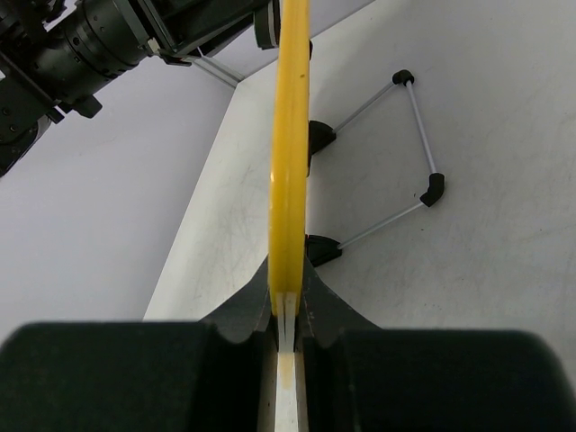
Estimate depth: pixel [184, 143]. (in cm) A rough figure will do. 83
How far off is pixel [471, 403] from whoever took this picture? (in cm) A rough figure will do. 3
What is the direct line distance between pixel [265, 187] and pixel [278, 176]? (in cm) A rough figure will do. 44
What is the depth value of pixel [554, 15]? (in cm) A rough figure will do. 24
please estimate depth for pixel [36, 231]
(in cm) A rough figure will do. 70
Pixel [278, 176]: more than 16 centimeters from the lens or not? (yes/no) no
Let me know the depth of pixel [265, 187]. (in cm) A rough figure will do. 51
